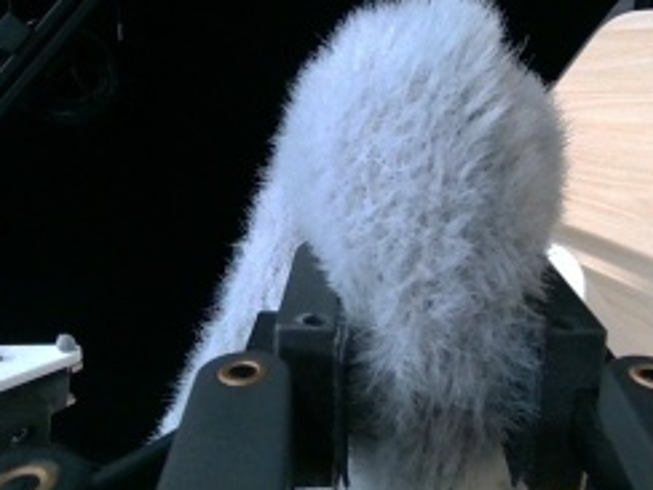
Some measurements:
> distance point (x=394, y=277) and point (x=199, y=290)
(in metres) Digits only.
0.988
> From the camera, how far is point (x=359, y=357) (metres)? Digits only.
0.082
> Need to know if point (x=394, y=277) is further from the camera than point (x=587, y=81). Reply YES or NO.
NO
